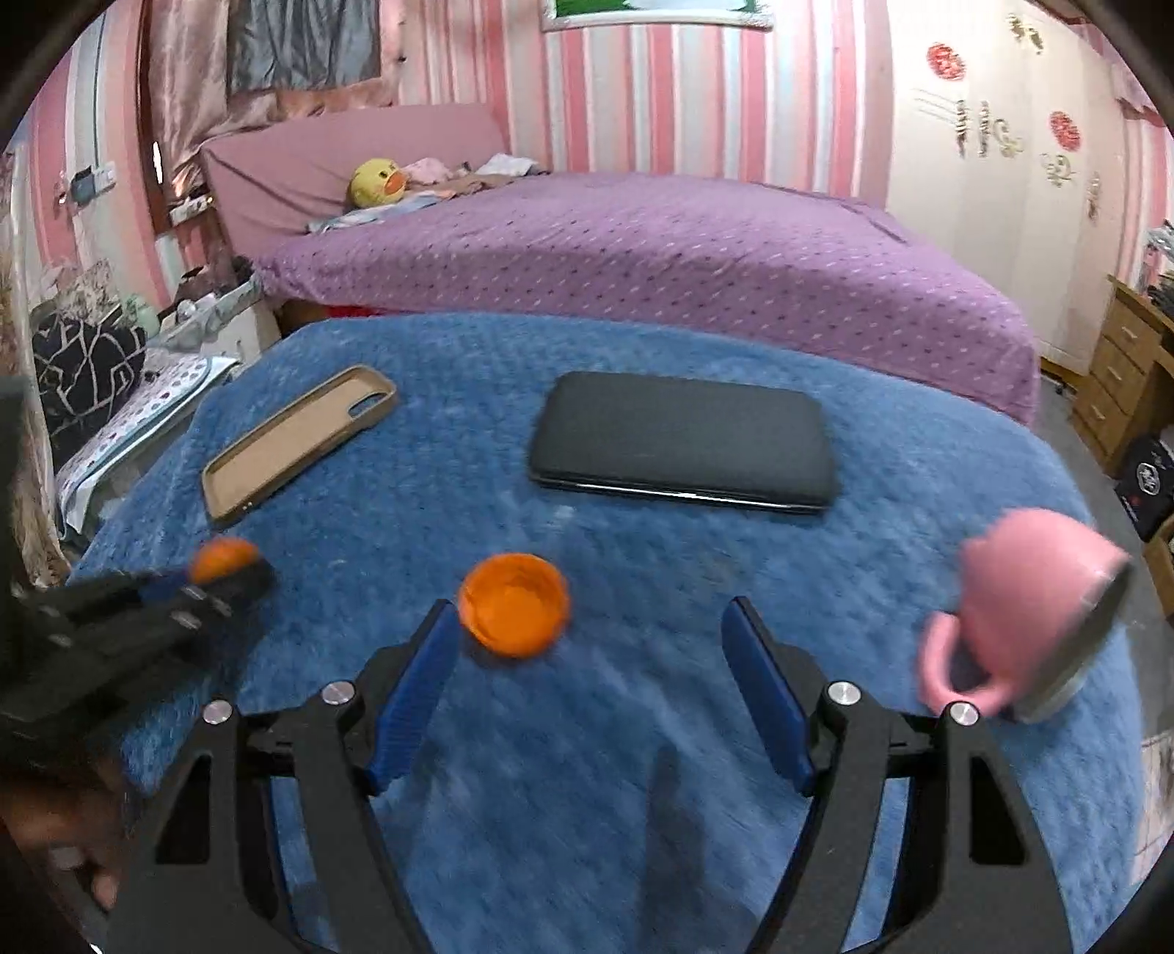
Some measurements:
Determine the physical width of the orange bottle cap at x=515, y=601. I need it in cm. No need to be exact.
4 centimeters
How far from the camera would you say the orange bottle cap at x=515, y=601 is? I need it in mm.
168 millimeters
